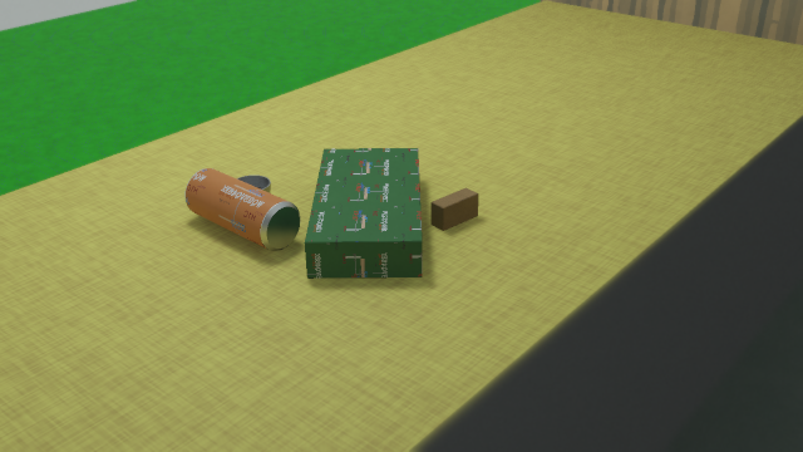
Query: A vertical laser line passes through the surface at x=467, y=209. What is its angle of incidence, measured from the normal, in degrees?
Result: ~90 degrees
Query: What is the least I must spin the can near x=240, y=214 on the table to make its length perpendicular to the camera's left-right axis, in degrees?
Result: ~48 degrees
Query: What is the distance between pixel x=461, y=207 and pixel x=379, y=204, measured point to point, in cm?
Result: ~9 cm
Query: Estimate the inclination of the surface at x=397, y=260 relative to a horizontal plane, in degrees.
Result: ~90 degrees
